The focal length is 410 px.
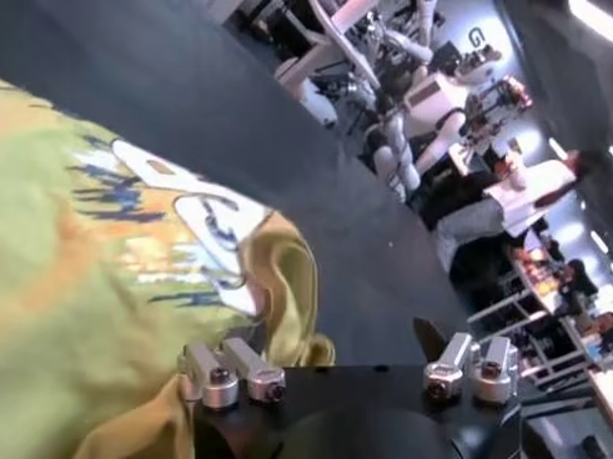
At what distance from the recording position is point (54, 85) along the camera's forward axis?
25.2cm

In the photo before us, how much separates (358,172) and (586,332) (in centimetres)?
393.8

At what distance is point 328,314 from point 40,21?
0.982 feet

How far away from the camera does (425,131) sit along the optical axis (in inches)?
80.10

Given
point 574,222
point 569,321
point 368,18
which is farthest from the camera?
point 574,222

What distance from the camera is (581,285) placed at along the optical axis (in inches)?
139.70

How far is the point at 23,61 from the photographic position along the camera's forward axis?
0.796 ft

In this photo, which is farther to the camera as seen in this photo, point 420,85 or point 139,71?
point 420,85

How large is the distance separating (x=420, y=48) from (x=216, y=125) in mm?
2663

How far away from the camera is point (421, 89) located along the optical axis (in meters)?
2.053

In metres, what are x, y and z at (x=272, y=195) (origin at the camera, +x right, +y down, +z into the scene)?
(-0.032, -0.033, 0.396)

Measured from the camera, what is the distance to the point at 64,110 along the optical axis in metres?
0.247

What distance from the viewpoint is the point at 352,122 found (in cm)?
439.9

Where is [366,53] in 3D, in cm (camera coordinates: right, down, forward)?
(40.8, -119.5, 275.6)

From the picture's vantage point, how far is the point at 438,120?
78.01 inches

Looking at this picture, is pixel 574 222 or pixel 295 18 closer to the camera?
pixel 295 18

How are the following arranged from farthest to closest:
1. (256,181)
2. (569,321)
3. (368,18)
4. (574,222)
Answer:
(574,222) → (569,321) → (368,18) → (256,181)

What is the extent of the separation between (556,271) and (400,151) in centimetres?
254.0

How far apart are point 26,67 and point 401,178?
183.8 cm

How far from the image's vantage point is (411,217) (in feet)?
2.661

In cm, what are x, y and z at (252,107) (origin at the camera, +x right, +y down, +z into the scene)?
(-6.0, -13.7, 46.6)

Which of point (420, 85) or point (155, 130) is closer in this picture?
point (155, 130)

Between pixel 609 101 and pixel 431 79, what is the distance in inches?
208.35
